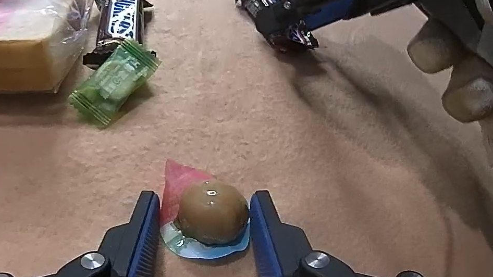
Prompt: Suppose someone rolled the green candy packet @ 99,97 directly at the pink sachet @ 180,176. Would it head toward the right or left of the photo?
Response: right

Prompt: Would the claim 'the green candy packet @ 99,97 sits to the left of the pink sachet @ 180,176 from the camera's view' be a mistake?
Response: no

